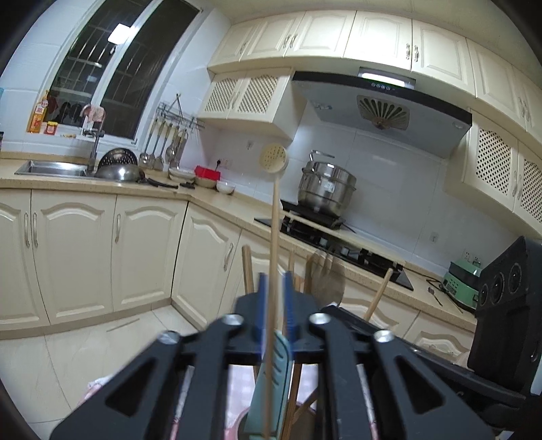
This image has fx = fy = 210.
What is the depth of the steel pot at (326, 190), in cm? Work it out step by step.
Actual span ≈ 26.9 cm
Opposite edges: (302, 174), (351, 196)
Apparent span = sqrt((351 - 302)^2 + (196 - 174)^2) = 54 px
Distance = focal length * actual span / apparent span = 210 * 26.9 / 54 = 104.6 cm
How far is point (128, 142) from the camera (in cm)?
113.9
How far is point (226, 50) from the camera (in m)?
1.185
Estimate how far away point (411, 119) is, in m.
0.779
